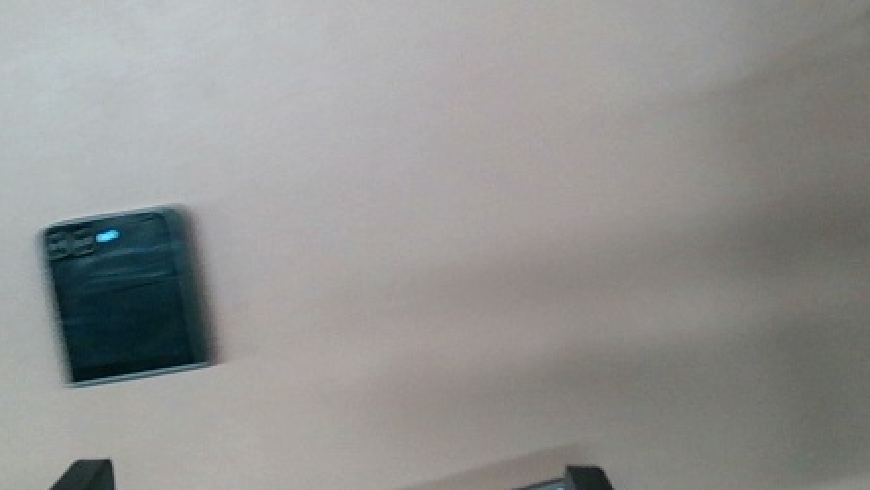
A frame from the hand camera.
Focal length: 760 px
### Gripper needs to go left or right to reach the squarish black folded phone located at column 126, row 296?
Left, as far as I can tell.

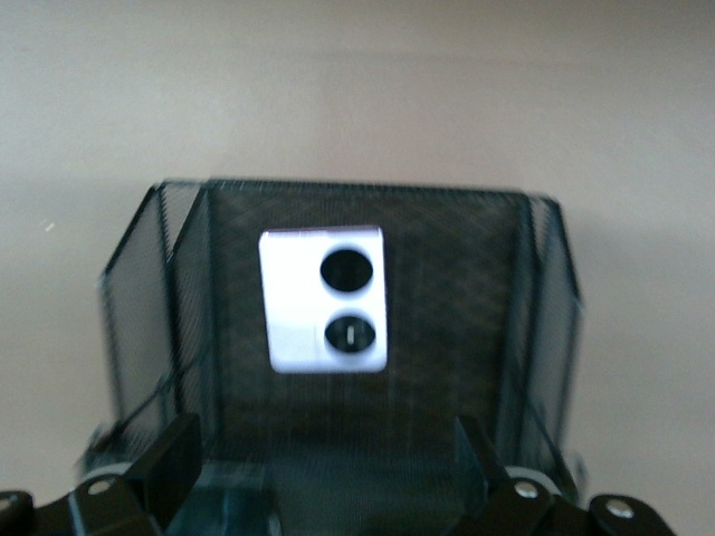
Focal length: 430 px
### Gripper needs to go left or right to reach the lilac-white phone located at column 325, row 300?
Left, as far as I can tell.

